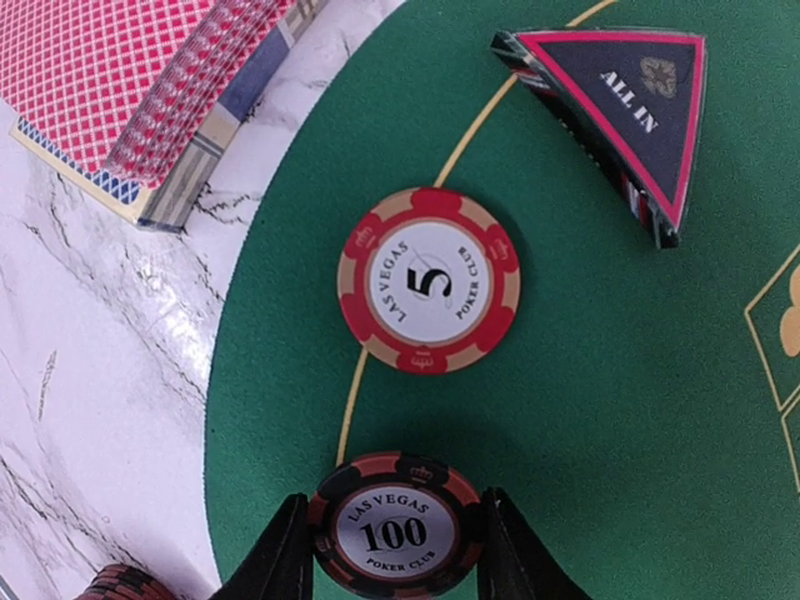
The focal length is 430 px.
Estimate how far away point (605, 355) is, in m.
0.10
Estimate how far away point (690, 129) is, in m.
0.09
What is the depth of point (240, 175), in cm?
10.4
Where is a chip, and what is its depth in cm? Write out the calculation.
Location: (429, 265)
Endpoints: (364, 218), (493, 347)
Size in the image = sqrt((493 - 364)^2 + (347 - 218)^2) = 182 px
Physical size ≈ 4.0 cm
Distance from the camera = focal length * physical size / size in the image = 430 * 4.0 / 182 = 9.5 cm
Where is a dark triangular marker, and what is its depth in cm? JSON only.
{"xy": [626, 88], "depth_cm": 8.8}
